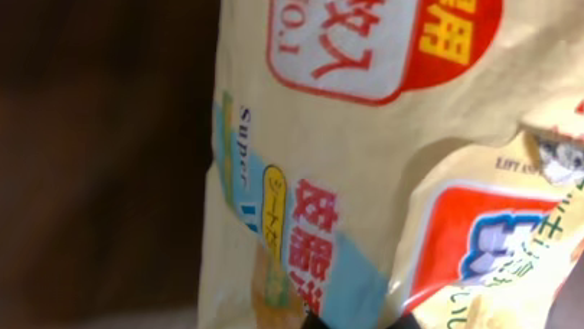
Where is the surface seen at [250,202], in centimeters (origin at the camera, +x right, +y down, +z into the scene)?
(-0.7, 0.6, 8.0)

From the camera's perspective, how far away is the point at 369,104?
0.218ft

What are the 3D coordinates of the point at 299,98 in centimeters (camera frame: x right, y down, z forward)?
(0.1, -1.0, 7.1)

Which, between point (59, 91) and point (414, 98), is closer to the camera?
point (414, 98)

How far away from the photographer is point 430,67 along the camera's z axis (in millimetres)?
65

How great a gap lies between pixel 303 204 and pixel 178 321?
0.11 meters

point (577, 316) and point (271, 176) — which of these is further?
point (577, 316)

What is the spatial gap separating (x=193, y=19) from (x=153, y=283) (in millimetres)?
82

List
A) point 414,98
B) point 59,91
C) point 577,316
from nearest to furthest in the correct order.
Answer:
point 414,98, point 59,91, point 577,316

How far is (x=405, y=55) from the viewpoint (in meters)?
0.07

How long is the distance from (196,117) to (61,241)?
0.174 feet

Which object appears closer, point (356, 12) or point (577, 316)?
point (356, 12)

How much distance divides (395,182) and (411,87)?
0.01m

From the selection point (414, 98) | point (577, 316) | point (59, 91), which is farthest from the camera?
point (577, 316)

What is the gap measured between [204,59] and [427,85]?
0.09 metres

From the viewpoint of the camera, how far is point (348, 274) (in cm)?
6.9

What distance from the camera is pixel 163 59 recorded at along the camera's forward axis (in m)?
0.14

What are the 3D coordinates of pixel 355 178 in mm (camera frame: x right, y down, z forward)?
(9, 2, 68)

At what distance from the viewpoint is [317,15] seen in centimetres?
6.7

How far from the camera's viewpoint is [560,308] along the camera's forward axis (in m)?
0.20

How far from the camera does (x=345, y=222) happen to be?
0.225 ft

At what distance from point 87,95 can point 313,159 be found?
89mm

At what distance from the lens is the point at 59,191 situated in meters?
0.14
